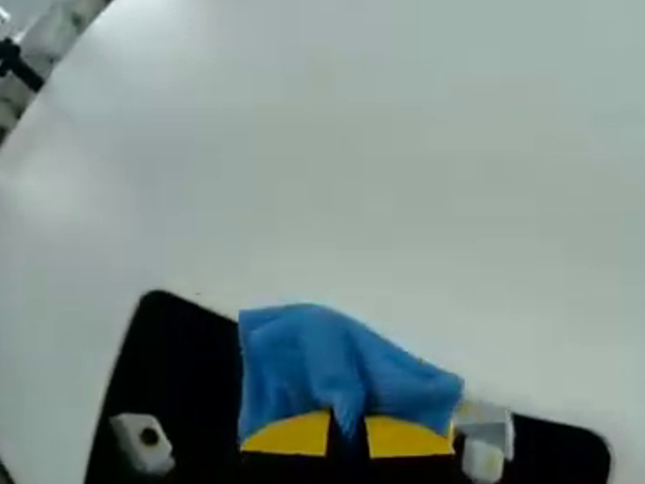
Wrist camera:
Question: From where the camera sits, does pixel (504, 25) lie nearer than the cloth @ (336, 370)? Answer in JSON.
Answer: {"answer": false}

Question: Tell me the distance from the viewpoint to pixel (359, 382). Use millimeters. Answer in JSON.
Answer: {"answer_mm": 113}

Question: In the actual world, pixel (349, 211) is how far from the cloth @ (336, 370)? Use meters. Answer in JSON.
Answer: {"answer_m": 0.079}

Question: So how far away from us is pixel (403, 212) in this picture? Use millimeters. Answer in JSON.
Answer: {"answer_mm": 162}

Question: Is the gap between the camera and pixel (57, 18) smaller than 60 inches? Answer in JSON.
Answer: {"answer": false}

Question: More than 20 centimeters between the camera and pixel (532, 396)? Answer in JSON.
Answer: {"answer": false}

